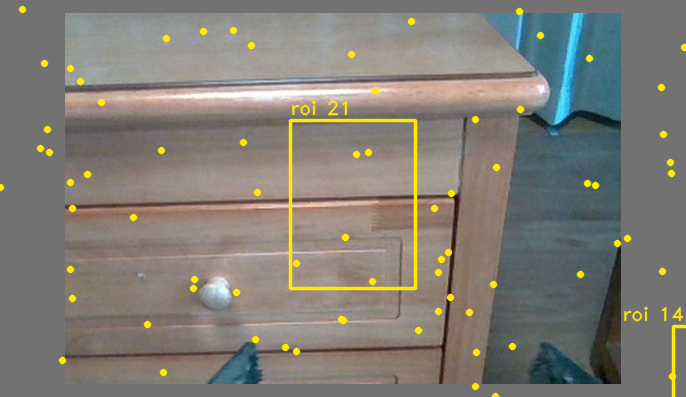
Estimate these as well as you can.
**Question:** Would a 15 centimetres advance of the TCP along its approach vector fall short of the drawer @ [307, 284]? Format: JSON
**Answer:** {"result": true}

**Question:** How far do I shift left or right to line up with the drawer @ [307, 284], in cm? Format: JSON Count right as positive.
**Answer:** {"right_cm": -3.2}

